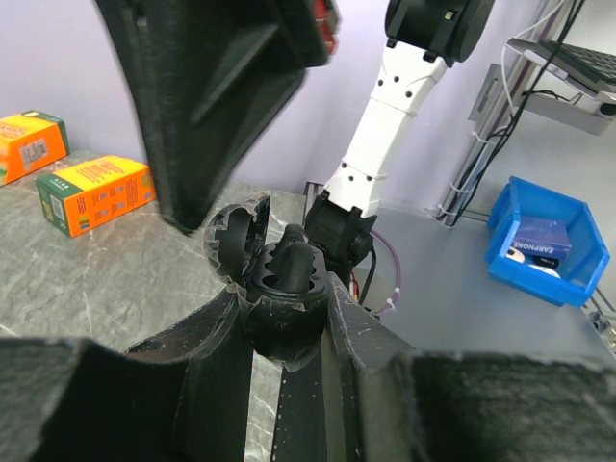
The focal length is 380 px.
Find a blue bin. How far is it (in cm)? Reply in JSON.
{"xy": [531, 197], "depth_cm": 76.0}
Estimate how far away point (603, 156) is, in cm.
79.5
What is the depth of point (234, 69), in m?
0.131
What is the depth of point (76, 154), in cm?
72.3
